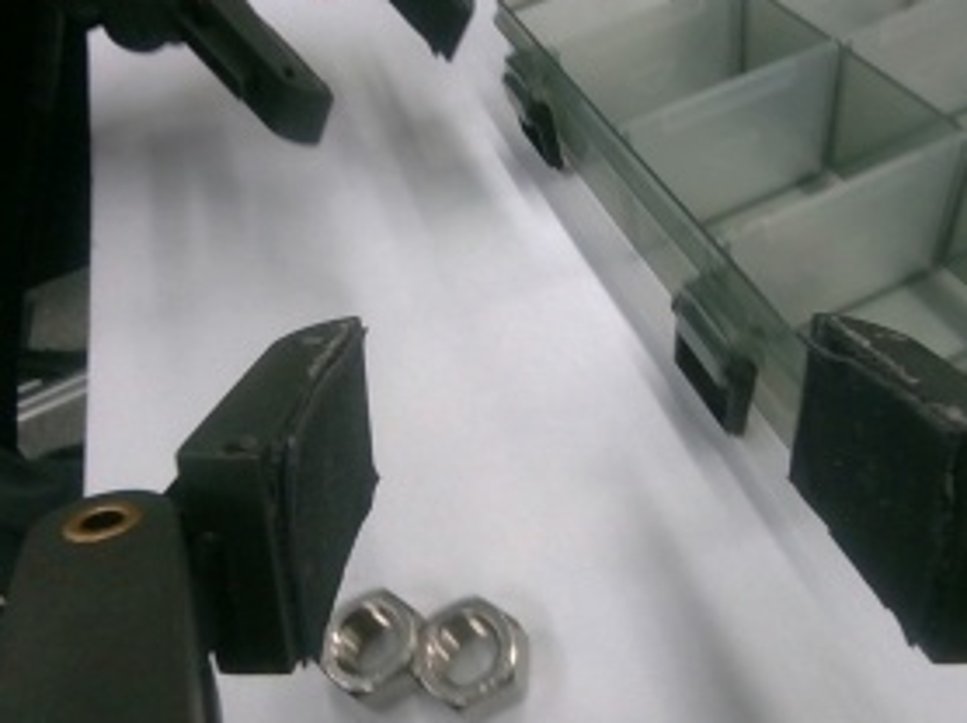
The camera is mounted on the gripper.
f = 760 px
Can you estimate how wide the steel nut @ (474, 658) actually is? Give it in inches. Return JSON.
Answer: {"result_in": 0.9}
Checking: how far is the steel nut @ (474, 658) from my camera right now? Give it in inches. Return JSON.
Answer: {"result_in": 6.1}
